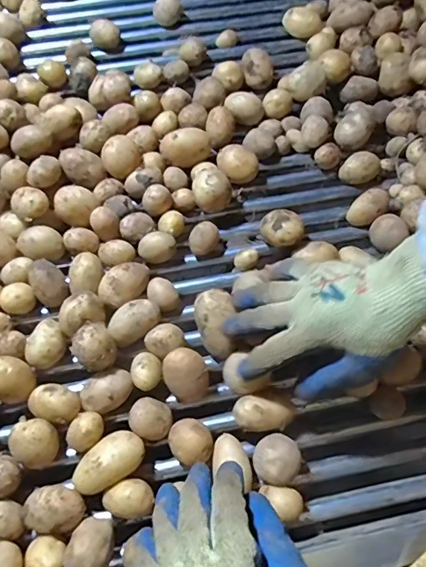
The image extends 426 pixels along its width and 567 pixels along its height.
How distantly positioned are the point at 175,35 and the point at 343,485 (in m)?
0.66

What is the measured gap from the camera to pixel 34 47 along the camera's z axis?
2.310ft

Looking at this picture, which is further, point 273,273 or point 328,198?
point 328,198

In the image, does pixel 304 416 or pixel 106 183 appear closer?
pixel 304 416

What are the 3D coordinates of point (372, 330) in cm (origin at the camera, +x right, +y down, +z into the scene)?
(12.5, 3.7, 36.6)

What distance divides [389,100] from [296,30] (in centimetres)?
18.2

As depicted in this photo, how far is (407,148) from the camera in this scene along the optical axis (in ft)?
1.96

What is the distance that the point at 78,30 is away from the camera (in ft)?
2.32

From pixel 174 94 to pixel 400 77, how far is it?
297 mm

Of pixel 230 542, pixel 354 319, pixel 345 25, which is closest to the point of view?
pixel 230 542

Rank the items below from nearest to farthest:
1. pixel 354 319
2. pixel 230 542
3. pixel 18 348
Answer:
pixel 230 542
pixel 354 319
pixel 18 348

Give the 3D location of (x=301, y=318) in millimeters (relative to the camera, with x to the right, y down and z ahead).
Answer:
(74, 29, 390)

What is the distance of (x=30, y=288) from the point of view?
0.50m

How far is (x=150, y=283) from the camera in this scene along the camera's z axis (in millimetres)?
510

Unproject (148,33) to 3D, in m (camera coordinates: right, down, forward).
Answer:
(-0.102, -0.394, 0.719)

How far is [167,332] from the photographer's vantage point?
0.47 meters

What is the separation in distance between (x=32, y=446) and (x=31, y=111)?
1.396ft

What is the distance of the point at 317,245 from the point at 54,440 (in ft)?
1.11

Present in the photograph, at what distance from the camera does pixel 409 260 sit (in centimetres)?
35.9

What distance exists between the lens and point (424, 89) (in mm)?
599

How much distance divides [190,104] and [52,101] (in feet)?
0.61

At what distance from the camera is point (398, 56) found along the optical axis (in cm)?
60.9
